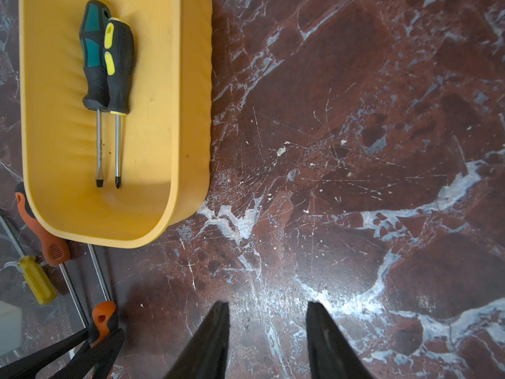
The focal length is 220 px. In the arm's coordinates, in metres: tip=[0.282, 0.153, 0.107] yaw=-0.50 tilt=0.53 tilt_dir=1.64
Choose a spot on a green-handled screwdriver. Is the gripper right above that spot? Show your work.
Green-handled screwdriver: pixel (97, 15)
Where the gripper would land: (302, 244)
Gap right in the image ≈ -0.198 m
Gap up in the image ≈ 0.203 m
Image right, in the arm's axes = (cos(yaw), sin(yaw)) = (cos(-0.50), sin(-0.50)) = (0.878, -0.479)
Image up, in the arm's axes = (-sin(yaw), cos(yaw)) = (0.479, 0.878)
Move = gap right · image right + gap up · image up = -0.198 · (0.878, -0.479) + 0.203 · (0.479, 0.878) = (-0.077, 0.273) m
Goal = tip + move = (0.282, 0.153) + (-0.077, 0.273) = (0.205, 0.426) m
Distance to move = √((-0.077)² + 0.273²) = 0.284 m
Lined up (within 0.02 m)? 0.284 ≥ 0.02, so no
